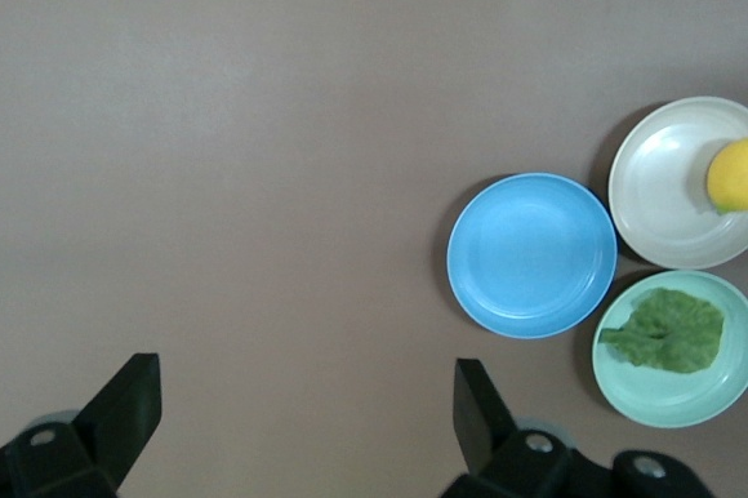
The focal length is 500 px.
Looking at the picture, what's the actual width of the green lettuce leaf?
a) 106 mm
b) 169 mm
a
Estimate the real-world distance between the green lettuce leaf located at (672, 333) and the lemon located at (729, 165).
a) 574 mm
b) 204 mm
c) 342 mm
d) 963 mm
b
